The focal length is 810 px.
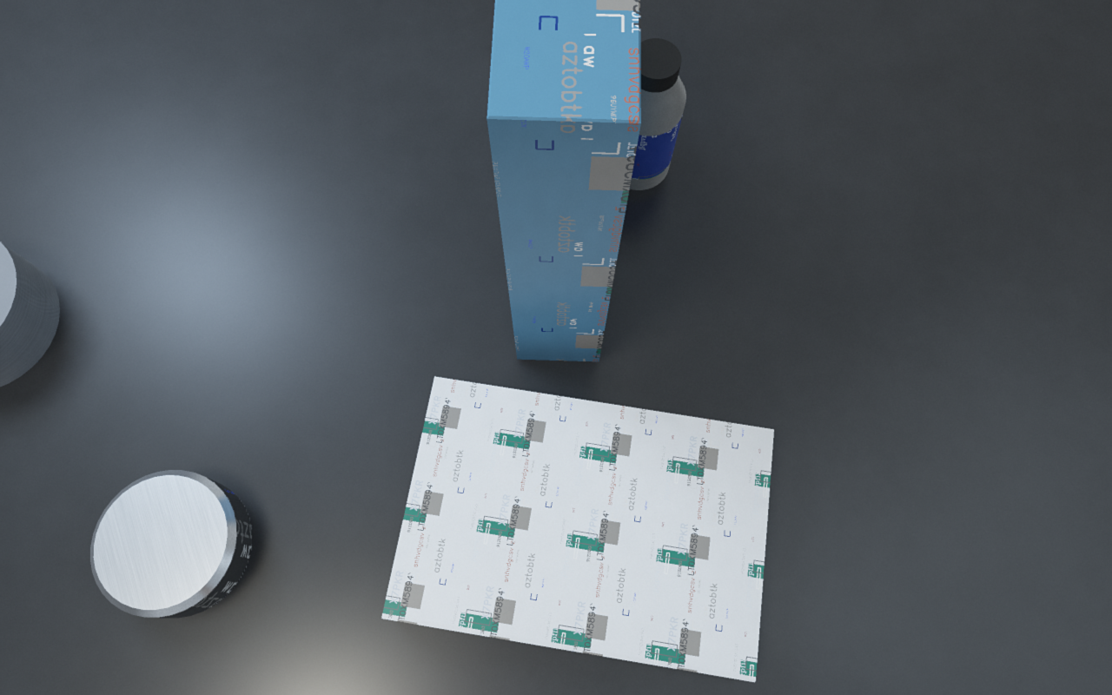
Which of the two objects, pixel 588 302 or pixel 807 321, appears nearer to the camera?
pixel 588 302

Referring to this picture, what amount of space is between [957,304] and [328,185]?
0.46 metres

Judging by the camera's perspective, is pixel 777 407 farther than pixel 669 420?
Yes

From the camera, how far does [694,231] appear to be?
1.907 ft

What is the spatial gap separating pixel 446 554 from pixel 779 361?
0.834ft

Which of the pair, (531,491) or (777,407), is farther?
(777,407)

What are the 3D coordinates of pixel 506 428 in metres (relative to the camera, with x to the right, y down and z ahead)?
(-0.031, 0.050, 0.496)

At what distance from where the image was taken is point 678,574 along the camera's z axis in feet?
1.54

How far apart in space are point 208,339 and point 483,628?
27.2cm

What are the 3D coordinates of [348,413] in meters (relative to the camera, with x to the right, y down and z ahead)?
(-0.137, 0.044, 0.535)

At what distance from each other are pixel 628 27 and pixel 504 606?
31.6 centimetres

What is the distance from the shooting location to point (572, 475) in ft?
1.60

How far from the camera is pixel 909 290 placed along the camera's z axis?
1.860 feet

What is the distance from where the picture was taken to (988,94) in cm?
62.1

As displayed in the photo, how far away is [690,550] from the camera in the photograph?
473mm

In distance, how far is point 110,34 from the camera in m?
0.64

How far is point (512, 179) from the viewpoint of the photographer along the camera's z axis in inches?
12.96

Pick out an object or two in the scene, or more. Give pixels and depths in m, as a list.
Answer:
- book (586, 528): 0.476 m
